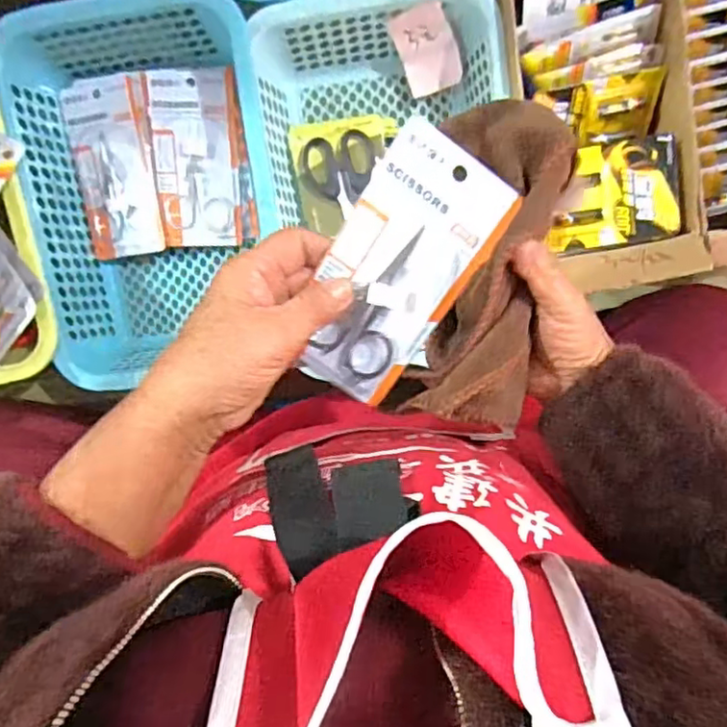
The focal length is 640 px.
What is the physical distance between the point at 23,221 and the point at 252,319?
0.348 m

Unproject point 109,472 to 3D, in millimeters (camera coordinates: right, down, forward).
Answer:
(-124, 55, 317)

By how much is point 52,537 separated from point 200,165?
16.19 inches

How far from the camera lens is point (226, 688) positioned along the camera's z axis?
191 mm

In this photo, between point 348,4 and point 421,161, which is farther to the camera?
point 348,4

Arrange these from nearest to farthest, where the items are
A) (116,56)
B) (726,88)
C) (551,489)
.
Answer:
(551,489) → (726,88) → (116,56)

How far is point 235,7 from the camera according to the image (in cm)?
54.5

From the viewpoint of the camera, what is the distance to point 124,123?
0.616m

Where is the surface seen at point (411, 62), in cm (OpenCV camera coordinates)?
(4.6, -26.5, 60.4)

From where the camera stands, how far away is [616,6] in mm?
558

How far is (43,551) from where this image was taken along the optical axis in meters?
0.294

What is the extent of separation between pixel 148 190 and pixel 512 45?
0.343m

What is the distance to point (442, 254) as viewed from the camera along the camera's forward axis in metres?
0.361

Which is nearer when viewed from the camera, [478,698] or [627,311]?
[478,698]

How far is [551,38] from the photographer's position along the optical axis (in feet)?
1.845

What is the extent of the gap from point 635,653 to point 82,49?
62.9 centimetres

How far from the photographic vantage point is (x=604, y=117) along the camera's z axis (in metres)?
0.570

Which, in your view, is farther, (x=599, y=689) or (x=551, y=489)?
(x=551, y=489)

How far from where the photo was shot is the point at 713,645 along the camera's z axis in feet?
0.642

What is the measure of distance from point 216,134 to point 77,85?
132 mm

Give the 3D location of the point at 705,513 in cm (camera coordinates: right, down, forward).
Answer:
(18.3, 8.0, 32.2)

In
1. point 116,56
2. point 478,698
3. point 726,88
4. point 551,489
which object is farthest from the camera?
point 116,56

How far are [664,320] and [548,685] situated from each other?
505mm
